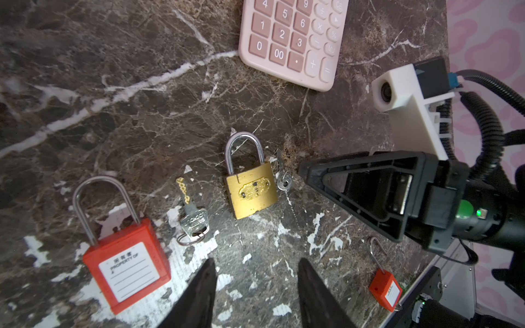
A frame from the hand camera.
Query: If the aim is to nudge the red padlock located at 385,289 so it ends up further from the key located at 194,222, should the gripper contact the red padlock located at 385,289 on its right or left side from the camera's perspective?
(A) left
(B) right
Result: A
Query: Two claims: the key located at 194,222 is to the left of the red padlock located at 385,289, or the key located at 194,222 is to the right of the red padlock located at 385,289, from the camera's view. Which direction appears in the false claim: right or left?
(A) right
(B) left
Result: A
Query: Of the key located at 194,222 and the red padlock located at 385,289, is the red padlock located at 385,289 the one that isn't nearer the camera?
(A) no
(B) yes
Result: B
